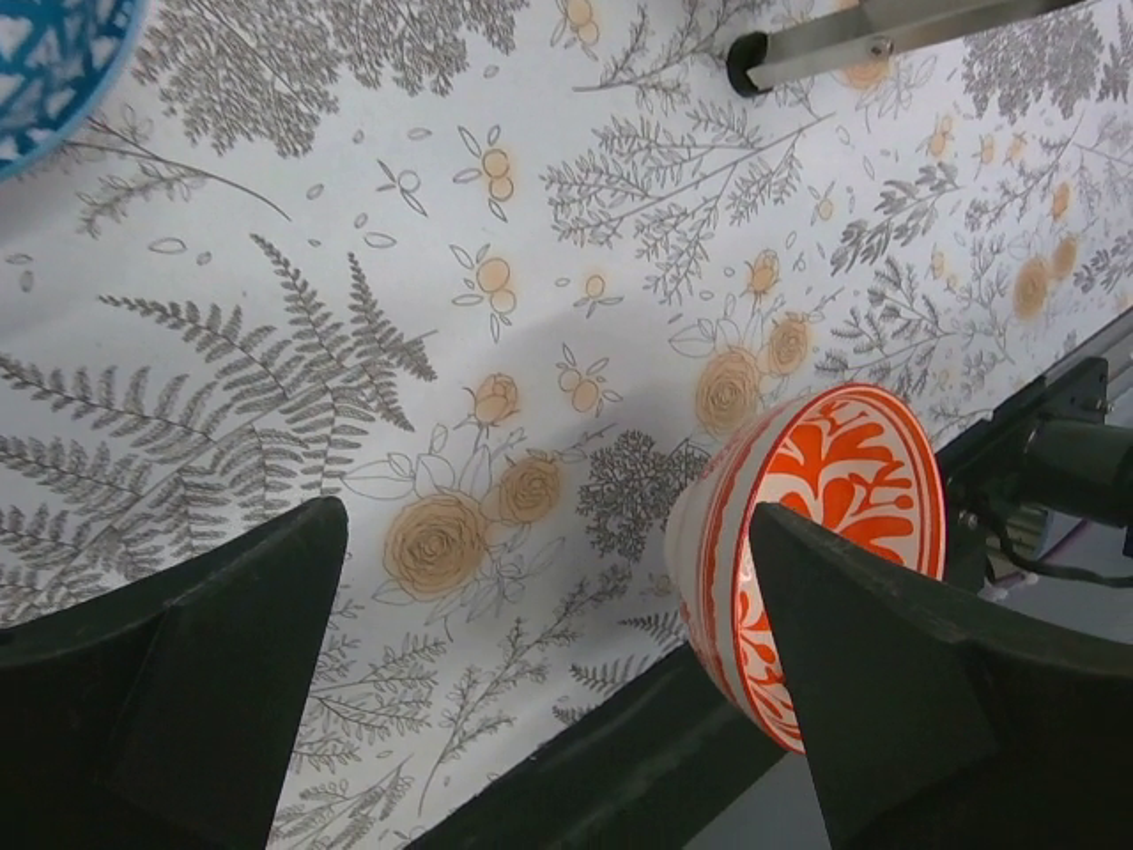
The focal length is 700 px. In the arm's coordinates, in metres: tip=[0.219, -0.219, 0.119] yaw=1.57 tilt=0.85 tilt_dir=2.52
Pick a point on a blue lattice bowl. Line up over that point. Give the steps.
Blue lattice bowl: at (64, 48)
Spot straight below the gripper: (383, 428)
Offset right in the image ≈ -0.076 m
Offset up in the image ≈ 0.097 m
Image right, in the arm's axes = (cos(yaw), sin(yaw)) = (cos(1.57), sin(1.57)) = (0.001, 1.000)
Image up, in the arm's axes = (-sin(yaw), cos(yaw)) = (-1.000, 0.001)
Move = offset right × image right + offset up × image up = -0.076 × (0.001, 1.000) + 0.097 × (-1.000, 0.001) = (-0.097, -0.076) m
Target = tip + move = (0.219, -0.219) + (-0.097, -0.076) = (0.122, -0.295) m
Length of the move = √((-0.097)² + (-0.076)²) = 0.123 m
Lined up already (within 0.02 m)? 0.123 ≥ 0.02, so no
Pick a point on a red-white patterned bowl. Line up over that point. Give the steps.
Red-white patterned bowl: at (843, 455)
Spot straight below the gripper: (383, 428)
Offset right in the image ≈ 0.137 m
Offset up in the image ≈ -0.011 m
Image right, in the arm's axes = (cos(yaw), sin(yaw)) = (cos(1.57), sin(1.57)) = (0.001, 1.000)
Image up, in the arm's axes = (-sin(yaw), cos(yaw)) = (-1.000, 0.001)
Move = offset right × image right + offset up × image up = 0.137 × (0.001, 1.000) + (-0.011) × (-1.000, 0.001) = (0.011, 0.137) m
Target = tip + move = (0.219, -0.219) + (0.011, 0.137) = (0.230, -0.082) m
Length of the move = √(0.011² + 0.137²) = 0.137 m
Lined up already (within 0.02 m)? 0.137 ≥ 0.02, so no
